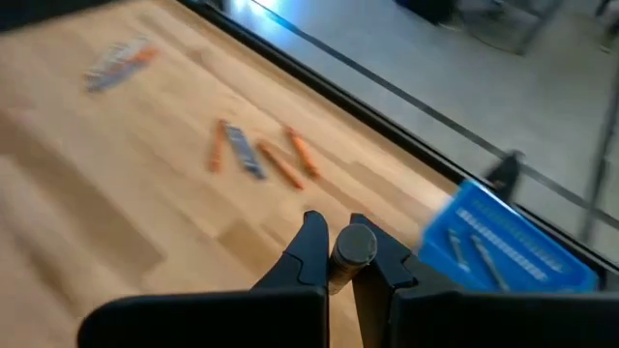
### Now find how far the crayon at pixel (x=355, y=245) is from pixel (x=78, y=213). (Unit: cm) Digits only.
36.2

### Which of pixel (x=276, y=57) and the crayon at pixel (x=355, y=245) is at the greater distance from the camera?
pixel (x=276, y=57)

### Quick one: depth of pixel (x=408, y=61)? (Unit: cm) Digits only.
223.9

### Pixel (x=593, y=161) or pixel (x=383, y=36), farther from camera?
pixel (x=383, y=36)

